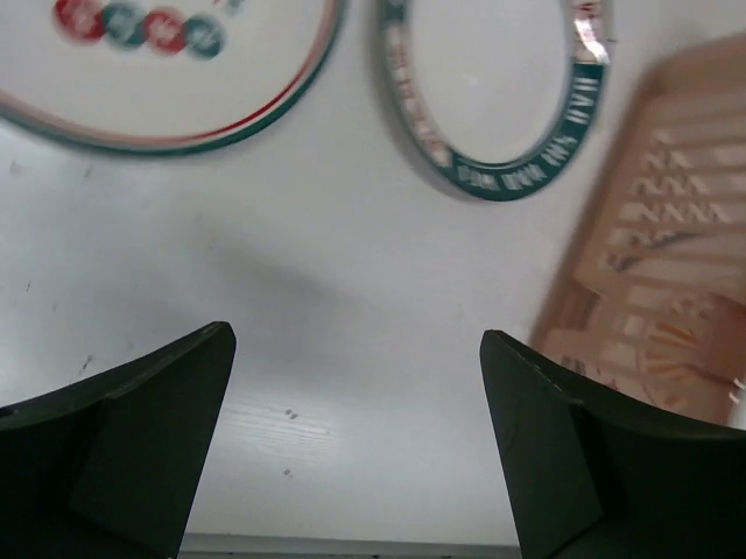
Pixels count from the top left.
Should a rope on the plate at (135,76) be pulled leftwards to centre it in the frame?
Options: no | yes
no
If this image were projected onto a see-through screen, is the plate at (135,76) on the right or left for viewers behind the screen?
Options: left | right
right
